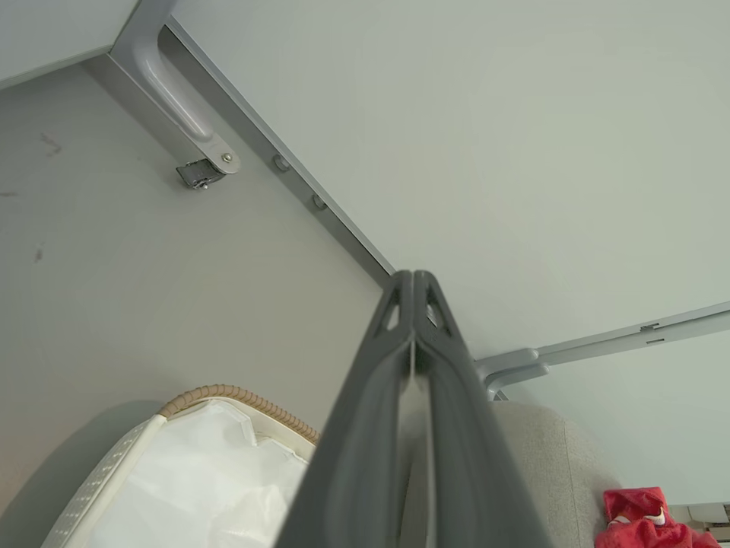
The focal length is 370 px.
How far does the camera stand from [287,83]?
581 millimetres

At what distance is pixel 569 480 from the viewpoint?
512 millimetres

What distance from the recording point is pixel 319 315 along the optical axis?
70.6 cm

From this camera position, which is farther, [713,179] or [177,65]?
[177,65]

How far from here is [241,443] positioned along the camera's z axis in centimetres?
42.4

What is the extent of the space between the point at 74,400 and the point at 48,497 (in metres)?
0.09

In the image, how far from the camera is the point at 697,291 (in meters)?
0.64

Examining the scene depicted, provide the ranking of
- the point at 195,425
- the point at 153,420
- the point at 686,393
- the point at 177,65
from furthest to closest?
the point at 686,393 > the point at 177,65 > the point at 195,425 > the point at 153,420

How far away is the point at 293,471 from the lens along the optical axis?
46.2cm

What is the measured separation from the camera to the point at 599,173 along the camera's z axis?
1.777 feet

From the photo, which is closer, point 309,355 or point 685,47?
point 685,47

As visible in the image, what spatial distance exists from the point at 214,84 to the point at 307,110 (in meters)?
0.19

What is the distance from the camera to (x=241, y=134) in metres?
0.70

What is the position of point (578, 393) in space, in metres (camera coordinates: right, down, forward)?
(0.567, 0.318, 0.933)

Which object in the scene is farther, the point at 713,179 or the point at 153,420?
the point at 713,179

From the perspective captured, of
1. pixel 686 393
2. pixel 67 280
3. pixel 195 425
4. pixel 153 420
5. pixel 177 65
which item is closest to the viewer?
pixel 153 420

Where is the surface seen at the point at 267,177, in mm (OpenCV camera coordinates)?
(-185, -185, 719)

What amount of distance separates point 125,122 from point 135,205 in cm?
13.2

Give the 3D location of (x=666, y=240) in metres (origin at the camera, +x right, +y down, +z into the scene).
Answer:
(0.527, -0.059, 0.587)

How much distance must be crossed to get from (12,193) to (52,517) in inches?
13.28

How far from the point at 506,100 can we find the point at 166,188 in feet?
1.68

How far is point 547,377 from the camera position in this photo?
92.5 cm

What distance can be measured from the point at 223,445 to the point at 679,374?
97.0 centimetres
